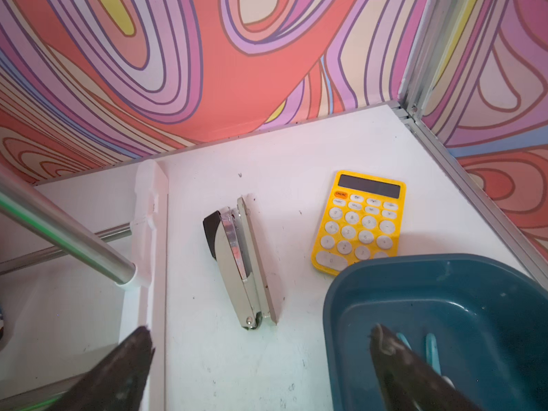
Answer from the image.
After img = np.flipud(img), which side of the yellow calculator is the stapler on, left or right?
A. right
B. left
B
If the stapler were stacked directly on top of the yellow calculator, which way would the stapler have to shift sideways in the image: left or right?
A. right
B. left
A
